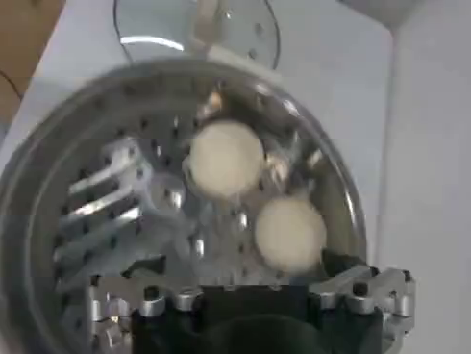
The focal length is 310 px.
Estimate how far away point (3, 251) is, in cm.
20.7
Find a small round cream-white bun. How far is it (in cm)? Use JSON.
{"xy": [290, 228], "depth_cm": 29.2}
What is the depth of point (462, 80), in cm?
48.3
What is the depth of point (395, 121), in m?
0.597
